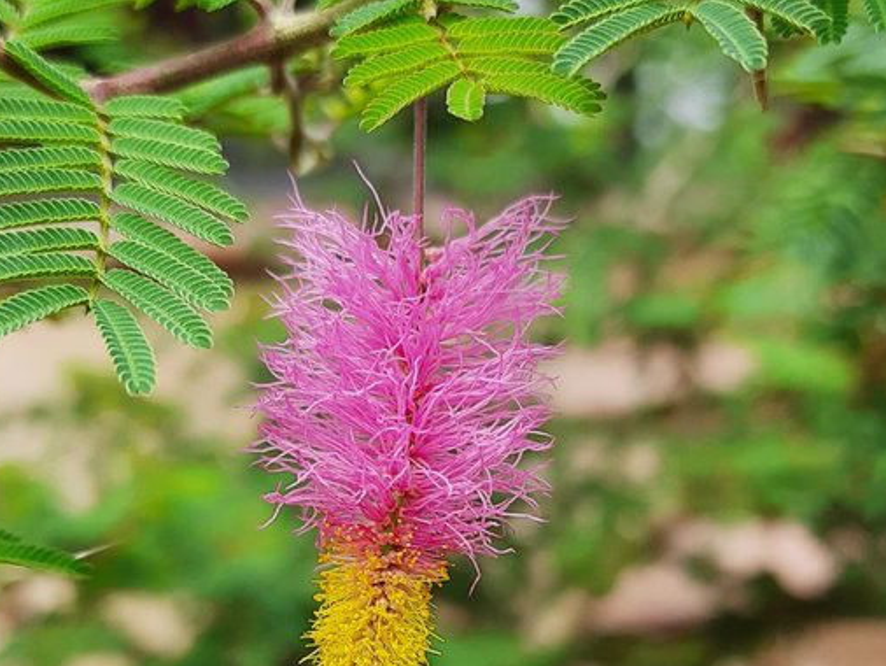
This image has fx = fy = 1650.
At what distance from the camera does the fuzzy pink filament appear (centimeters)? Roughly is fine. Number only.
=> 21
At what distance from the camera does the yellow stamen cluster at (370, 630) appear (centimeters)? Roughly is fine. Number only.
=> 20
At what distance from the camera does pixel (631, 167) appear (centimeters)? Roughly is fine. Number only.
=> 96
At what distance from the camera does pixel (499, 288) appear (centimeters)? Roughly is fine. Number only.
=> 22
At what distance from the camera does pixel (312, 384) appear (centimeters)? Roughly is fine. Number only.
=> 21
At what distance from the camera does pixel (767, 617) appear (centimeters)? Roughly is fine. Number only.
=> 87
